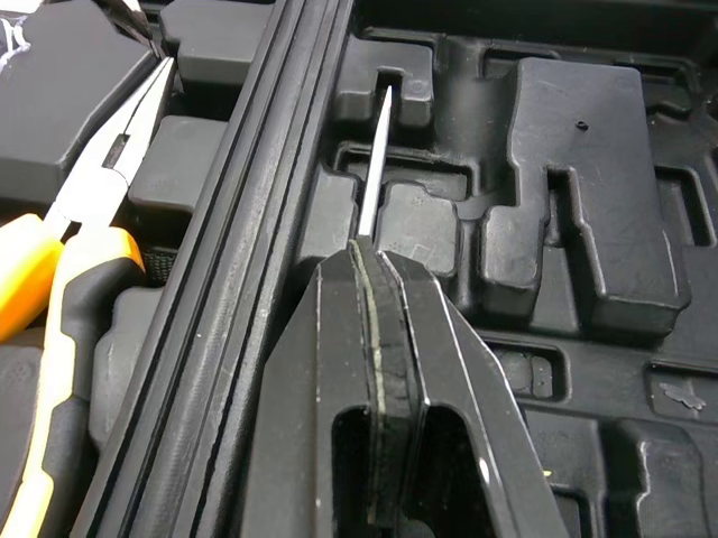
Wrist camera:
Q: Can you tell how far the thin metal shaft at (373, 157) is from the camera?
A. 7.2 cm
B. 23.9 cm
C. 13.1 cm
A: C.
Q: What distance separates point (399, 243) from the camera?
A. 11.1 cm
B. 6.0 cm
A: A.
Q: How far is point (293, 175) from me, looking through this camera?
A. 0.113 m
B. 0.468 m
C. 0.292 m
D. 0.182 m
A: A.
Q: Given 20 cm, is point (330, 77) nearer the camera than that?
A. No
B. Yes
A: B.
